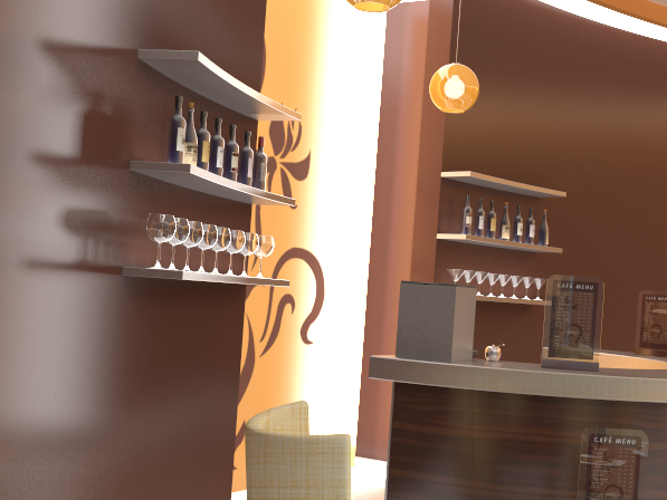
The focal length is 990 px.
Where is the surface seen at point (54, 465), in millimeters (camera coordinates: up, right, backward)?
(-732, -945, -3348)

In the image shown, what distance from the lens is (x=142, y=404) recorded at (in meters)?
4.23

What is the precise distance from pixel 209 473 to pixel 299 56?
3.17 m

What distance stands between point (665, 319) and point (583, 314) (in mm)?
2085

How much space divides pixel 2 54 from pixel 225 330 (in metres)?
2.63

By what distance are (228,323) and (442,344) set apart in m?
1.28

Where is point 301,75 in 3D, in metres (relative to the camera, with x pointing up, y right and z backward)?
(1.21, -0.22, -6.94)

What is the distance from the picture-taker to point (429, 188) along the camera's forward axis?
718 cm

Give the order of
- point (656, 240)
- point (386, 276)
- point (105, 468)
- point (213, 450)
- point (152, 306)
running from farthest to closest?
point (656, 240)
point (386, 276)
point (213, 450)
point (152, 306)
point (105, 468)

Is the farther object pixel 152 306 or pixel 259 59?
pixel 259 59

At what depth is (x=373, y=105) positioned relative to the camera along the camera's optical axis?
7.77 meters

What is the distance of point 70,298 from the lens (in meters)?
3.42

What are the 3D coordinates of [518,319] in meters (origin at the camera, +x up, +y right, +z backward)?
(-0.56, 1.48, -7.87)

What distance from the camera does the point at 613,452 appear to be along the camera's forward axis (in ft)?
9.83

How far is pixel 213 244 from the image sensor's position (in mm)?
4472

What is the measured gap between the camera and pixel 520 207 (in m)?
7.63

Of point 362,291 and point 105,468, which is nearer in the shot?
point 105,468

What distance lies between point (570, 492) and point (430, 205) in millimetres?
3344

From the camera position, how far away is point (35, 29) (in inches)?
114

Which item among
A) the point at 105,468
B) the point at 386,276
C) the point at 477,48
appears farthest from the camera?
the point at 386,276

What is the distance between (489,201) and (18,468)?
5.18 meters

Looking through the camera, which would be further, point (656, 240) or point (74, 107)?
point (656, 240)

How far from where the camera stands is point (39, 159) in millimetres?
3015
